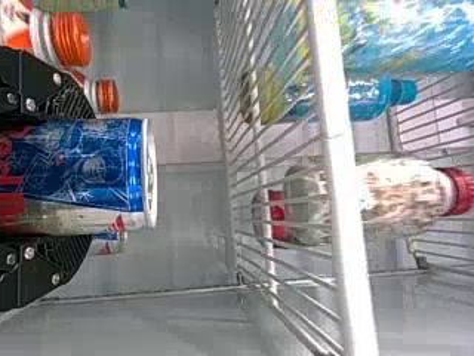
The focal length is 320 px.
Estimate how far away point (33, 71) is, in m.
0.132
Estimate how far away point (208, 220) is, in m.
0.493
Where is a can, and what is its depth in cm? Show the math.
Location: (55, 177)
Endpoints: (43, 122), (45, 233)
Span in the image = √((45 - 43)² + (233 - 122)²) = 111 px
Physical span ≈ 5.0 cm
Distance = focal length · physical span / span in the image = 320 · 5.0 / 111 = 14.4 cm
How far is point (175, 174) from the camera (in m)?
0.496
